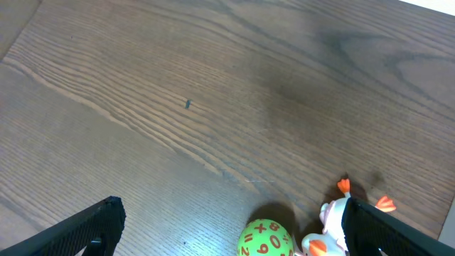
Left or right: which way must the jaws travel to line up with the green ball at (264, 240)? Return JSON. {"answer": "right"}
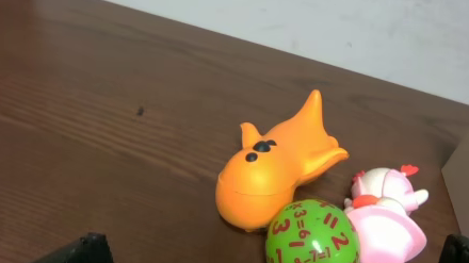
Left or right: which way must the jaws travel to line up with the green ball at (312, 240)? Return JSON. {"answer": "right"}
